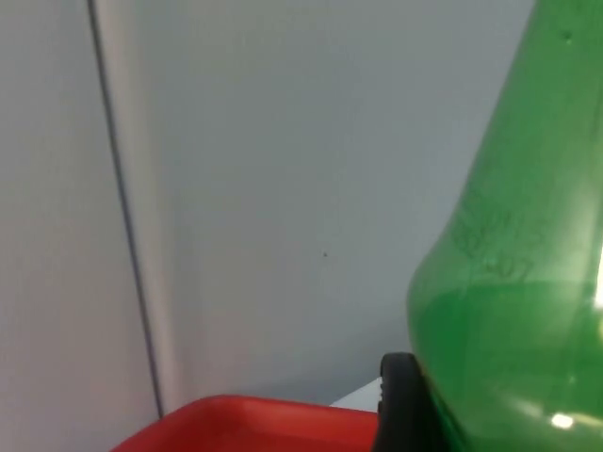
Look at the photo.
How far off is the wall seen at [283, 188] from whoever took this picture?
approx. 0.306 m
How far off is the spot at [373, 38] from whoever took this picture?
approx. 0.311 m
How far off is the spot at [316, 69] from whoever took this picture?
approx. 0.296 m
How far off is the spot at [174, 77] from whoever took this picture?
approx. 0.251 m
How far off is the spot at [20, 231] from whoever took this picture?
approx. 0.230 m
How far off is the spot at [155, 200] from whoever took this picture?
approx. 0.263 m
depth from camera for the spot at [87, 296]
approx. 0.255 m
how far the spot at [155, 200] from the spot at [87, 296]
approx. 0.052 m
